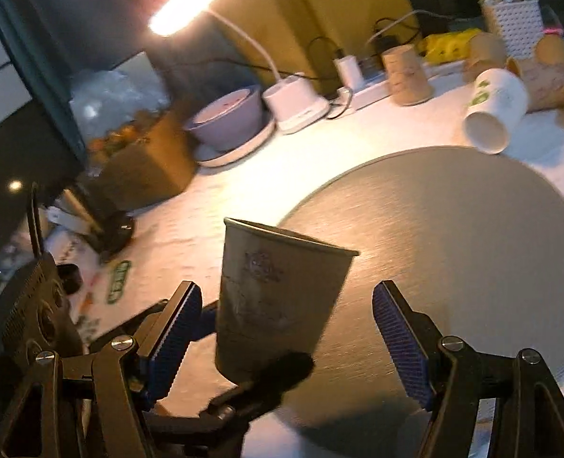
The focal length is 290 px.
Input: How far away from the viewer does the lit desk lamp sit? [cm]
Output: 50.9
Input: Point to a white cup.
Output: (493, 106)
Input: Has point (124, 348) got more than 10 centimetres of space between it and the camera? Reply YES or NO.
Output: NO
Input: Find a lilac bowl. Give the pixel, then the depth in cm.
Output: (228, 118), 47.1 centimetres
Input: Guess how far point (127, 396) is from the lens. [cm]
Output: 5.4
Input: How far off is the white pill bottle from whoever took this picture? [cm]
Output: not in frame
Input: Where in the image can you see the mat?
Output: (457, 256)
